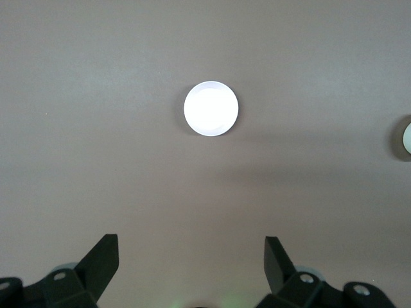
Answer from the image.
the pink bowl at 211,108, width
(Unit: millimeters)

Roughly 127 millimeters.

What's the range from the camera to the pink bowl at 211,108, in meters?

0.585 meters.

